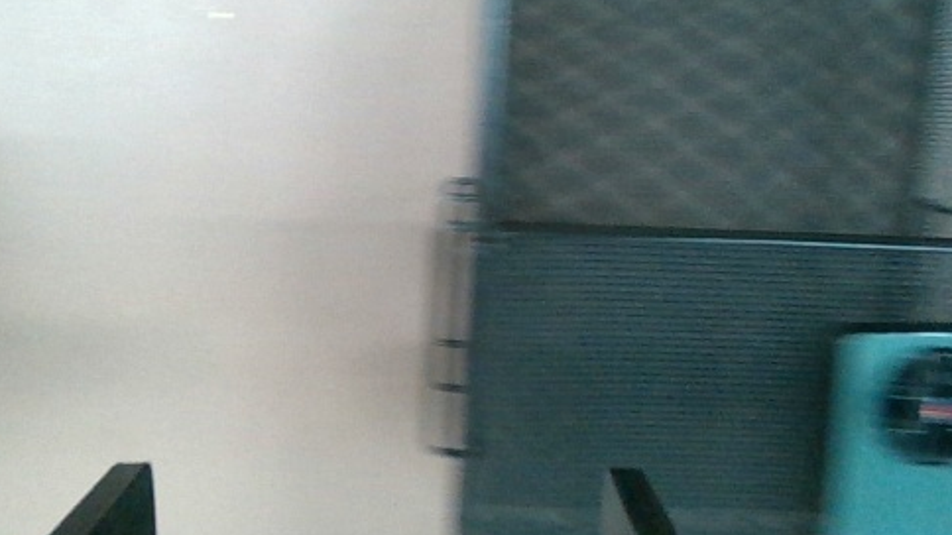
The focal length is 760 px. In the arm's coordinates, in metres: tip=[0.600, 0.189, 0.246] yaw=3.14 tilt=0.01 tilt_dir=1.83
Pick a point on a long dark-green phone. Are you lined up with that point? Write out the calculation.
Long dark-green phone: pixel (931, 492)
Spot straight below the gripper: (410, 265)
Gap right in the picture ≈ 0.193 m
Gap up in the picture ≈ -0.062 m
Picture right, in the arm's axes = (cos(yaw), sin(yaw)) = (cos(3.14), sin(3.14)) = (-1.000, 0.002)
Picture up, in the arm's axes = (-sin(yaw), cos(yaw)) = (-0.002, -1.000)
Move = gap right × picture right + gap up × picture up = 0.193 × (-1.000, 0.002) + (-0.062) × (-0.002, -1.000) = (-0.193, 0.062) m
New position = tip + move = (0.600, 0.189) + (-0.193, 0.062) = (0.407, 0.251) m
Distance to move = √((-0.193)² + 0.062²) = 0.203 m
Lined up (within 0.02 m)? 0.203 ≥ 0.02, so no
